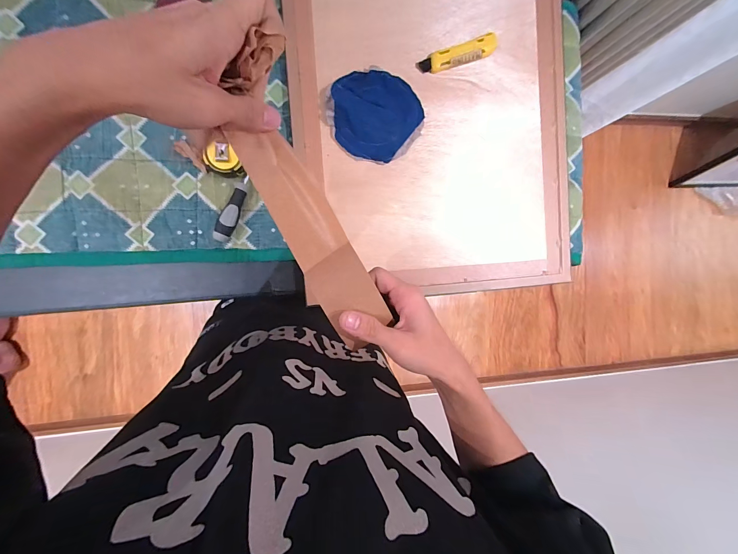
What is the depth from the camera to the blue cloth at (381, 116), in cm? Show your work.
Opposite edges: (325, 115), (425, 115)
True span across the view ≈ 16.8 cm
Span in the image = 425 - 325 = 100 px
Focal length ≈ 320 px
Distance from the camera = focal length · true span / span in the image = 320 · 16.8 / 100 = 53.8 cm
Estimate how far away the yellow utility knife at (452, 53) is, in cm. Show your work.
Opposite edges: (416, 68), (497, 40)
True span across the view ≈ 15.0 cm
Span in the image = √((497 - 416)² + (68 - 40)²) = 86 px
Distance from the camera = focal length · true span / span in the image = 320 · 15.0 / 86 = 55.8 cm
